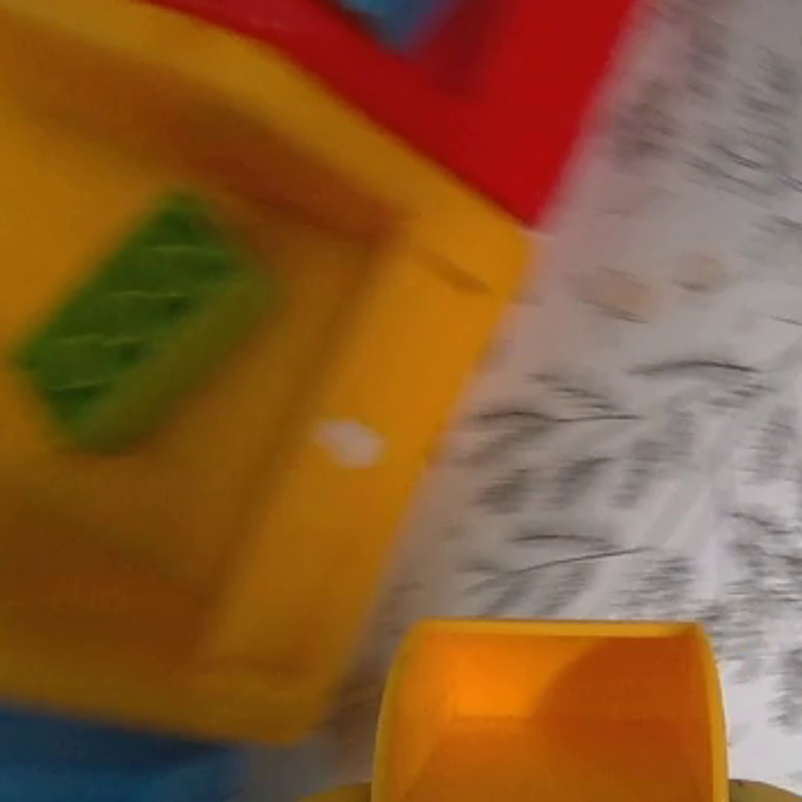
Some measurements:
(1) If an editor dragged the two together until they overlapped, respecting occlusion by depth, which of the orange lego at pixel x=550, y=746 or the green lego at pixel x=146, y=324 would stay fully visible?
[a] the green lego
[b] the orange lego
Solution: b
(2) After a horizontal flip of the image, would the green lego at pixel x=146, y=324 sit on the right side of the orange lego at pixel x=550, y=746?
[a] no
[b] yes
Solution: b
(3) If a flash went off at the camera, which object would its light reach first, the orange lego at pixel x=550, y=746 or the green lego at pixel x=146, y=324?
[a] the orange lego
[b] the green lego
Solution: a
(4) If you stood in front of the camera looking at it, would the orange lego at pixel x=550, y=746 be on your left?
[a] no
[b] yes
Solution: b
